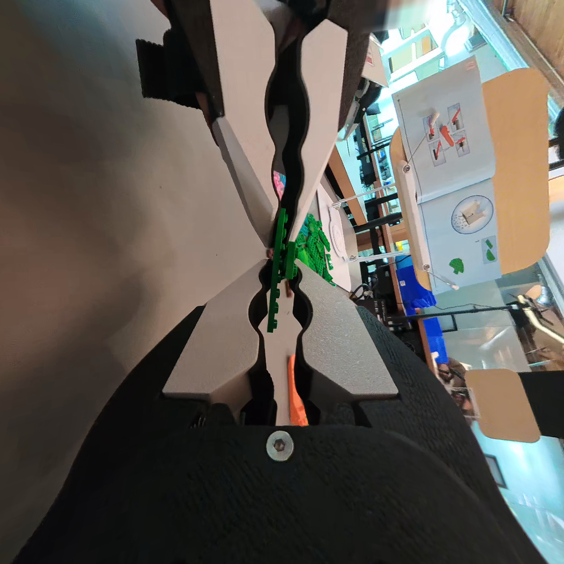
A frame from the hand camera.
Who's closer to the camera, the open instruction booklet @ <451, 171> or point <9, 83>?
point <9, 83>
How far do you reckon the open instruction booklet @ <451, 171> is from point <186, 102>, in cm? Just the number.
45.3
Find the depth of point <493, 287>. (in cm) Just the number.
335.8
